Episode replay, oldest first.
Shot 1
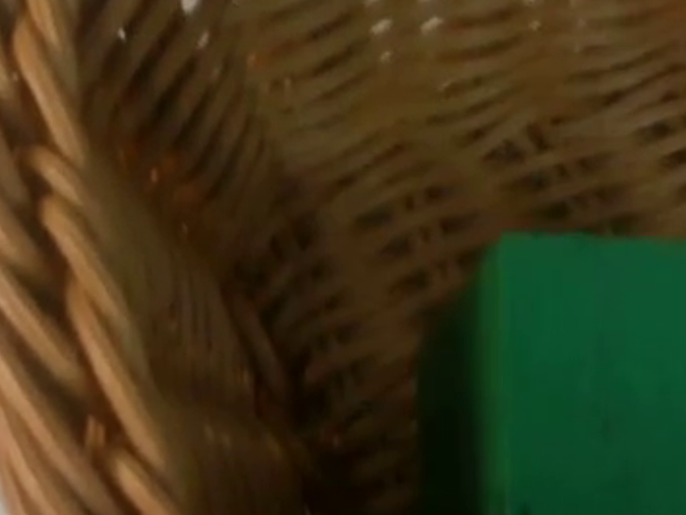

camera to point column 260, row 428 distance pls 155 millimeters
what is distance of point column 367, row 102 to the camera 172 millimeters
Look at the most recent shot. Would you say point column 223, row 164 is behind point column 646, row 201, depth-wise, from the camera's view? no
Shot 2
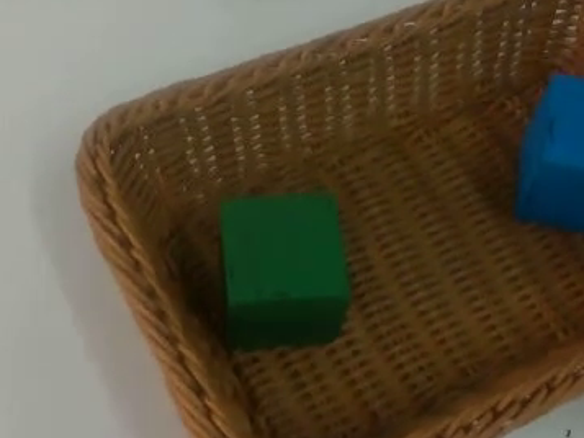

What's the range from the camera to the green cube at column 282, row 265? 403 millimeters
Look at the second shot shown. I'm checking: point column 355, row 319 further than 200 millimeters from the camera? yes
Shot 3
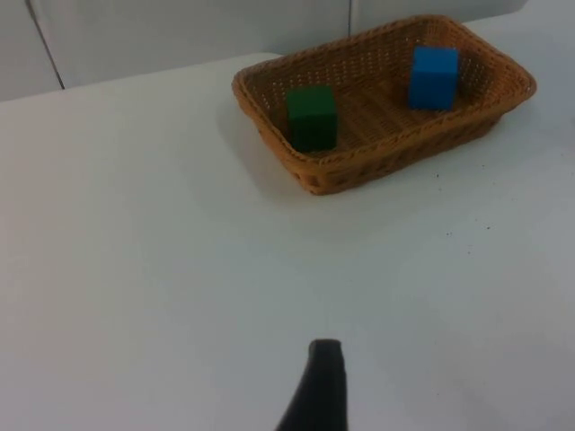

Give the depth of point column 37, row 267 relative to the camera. 524 millimeters
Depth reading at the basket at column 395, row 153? 551 millimeters
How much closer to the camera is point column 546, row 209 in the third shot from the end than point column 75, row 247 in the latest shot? 358 millimeters
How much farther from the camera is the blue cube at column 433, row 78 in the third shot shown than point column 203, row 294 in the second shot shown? 165 millimeters
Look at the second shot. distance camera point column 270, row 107 462 millimeters
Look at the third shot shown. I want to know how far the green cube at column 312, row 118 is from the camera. 567 millimeters
